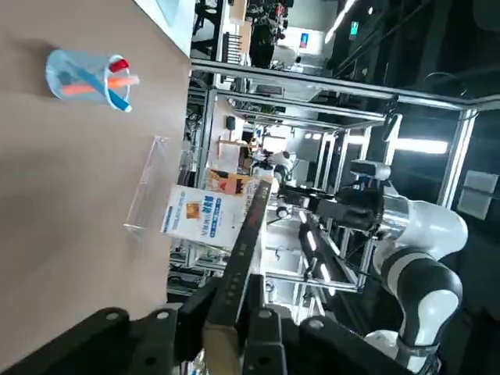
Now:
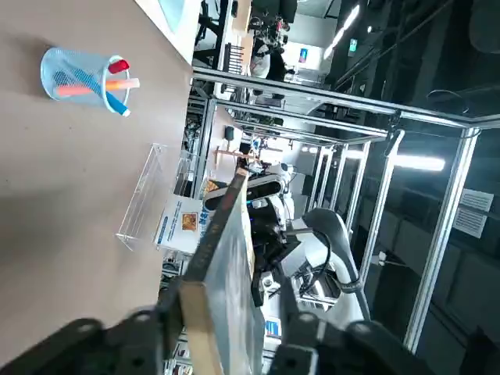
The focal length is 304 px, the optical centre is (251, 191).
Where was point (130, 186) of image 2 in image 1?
[135, 178]
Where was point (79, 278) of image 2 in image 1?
[91, 266]
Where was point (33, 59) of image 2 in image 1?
[38, 62]
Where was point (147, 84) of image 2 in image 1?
[146, 80]
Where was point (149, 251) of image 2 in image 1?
[156, 239]
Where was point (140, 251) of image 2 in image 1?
[147, 240]
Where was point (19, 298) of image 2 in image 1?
[38, 285]
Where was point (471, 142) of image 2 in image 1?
[469, 124]
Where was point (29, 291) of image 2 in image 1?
[46, 278]
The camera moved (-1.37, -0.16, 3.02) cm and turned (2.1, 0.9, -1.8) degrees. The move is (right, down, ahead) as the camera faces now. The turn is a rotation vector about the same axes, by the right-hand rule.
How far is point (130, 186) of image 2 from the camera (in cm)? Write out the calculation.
In image 1: (135, 178)
Lens distortion: small
Without the rotation = (135, 178) rotated by (-2.1, -0.9, 1.8) degrees = (130, 185)
Parallax in y = 185 − 186 = -1 px, too small to triangulate
Estimated depth ≈ 86.3 cm
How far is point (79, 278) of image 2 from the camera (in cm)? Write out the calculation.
In image 1: (91, 266)
Lens distortion: small
Without the rotation = (91, 266) rotated by (-2.1, -0.9, 1.8) degrees = (81, 273)
Parallax in y = 273 − 278 = -5 px, too small to triangulate
Estimated depth ≈ 67.3 cm
